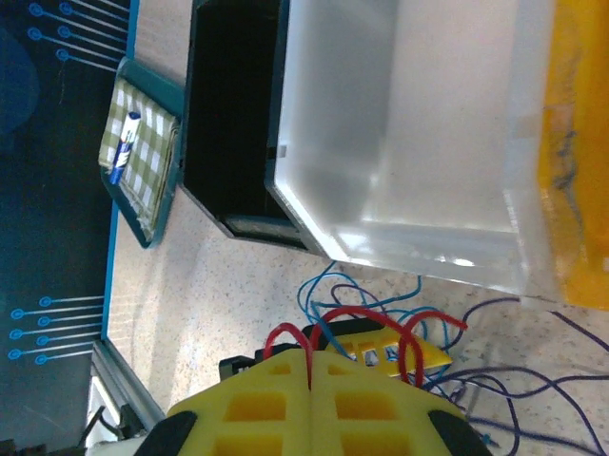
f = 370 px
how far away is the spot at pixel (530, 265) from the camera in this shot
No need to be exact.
Roughly 13 cm
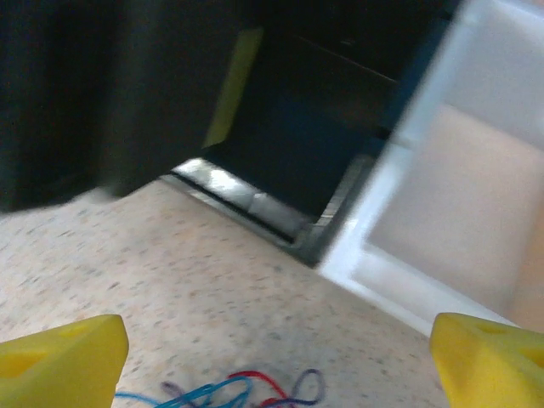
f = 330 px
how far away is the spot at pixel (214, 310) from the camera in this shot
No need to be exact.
Roughly 19 cm
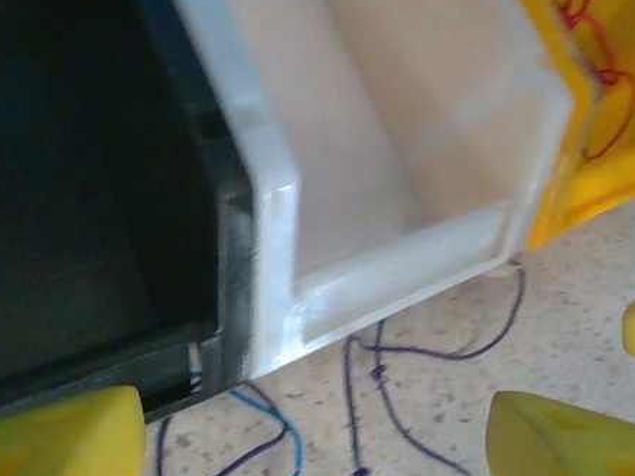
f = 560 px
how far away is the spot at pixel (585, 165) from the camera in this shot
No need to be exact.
Roughly 23 cm
